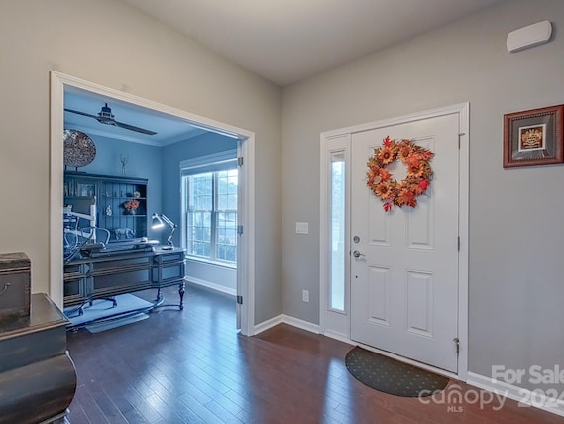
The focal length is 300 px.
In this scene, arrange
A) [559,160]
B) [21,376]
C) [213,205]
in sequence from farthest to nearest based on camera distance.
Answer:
[213,205]
[559,160]
[21,376]

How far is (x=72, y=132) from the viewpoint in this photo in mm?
3804

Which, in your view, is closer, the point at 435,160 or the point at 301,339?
the point at 435,160

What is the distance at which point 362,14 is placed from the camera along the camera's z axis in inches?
88.3

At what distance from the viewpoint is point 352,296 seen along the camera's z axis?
294 centimetres

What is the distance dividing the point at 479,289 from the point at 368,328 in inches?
40.3

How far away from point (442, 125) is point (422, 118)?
171mm

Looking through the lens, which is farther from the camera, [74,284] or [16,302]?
[74,284]

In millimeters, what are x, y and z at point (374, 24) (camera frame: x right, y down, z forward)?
(728, -1482, 2364)

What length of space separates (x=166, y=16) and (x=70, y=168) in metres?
3.56

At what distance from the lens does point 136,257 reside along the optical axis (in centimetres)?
339

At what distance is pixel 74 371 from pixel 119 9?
2.32 metres

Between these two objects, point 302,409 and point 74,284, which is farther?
point 74,284

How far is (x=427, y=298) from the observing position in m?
2.50

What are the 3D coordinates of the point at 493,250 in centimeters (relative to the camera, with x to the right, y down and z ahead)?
(154, 28, 220)

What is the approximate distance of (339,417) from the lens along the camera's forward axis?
6.17 feet

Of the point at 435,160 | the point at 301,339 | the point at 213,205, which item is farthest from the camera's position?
the point at 213,205

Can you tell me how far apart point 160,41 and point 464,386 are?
3.54m

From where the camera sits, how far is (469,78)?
2.29 metres

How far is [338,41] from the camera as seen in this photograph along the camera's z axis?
259 centimetres

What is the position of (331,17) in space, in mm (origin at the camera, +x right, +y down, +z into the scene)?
(377, -1484, 2276)

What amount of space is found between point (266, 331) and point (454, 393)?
1773mm

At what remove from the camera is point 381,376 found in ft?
7.72
